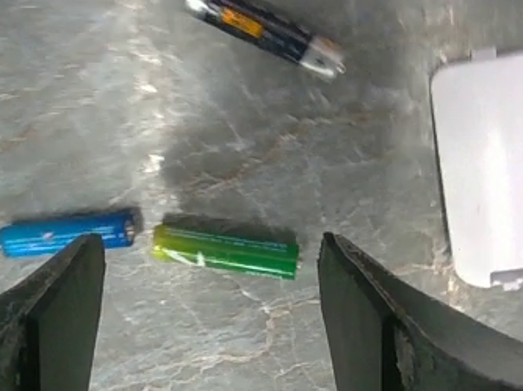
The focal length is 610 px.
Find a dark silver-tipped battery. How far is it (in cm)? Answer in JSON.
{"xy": [237, 14], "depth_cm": 15.4}
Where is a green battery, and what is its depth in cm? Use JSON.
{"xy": [174, 244], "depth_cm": 17.7}
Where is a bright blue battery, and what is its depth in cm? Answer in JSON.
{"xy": [44, 236], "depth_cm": 18.4}
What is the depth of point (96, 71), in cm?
17.5
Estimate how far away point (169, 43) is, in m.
0.17
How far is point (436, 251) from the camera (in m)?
0.17
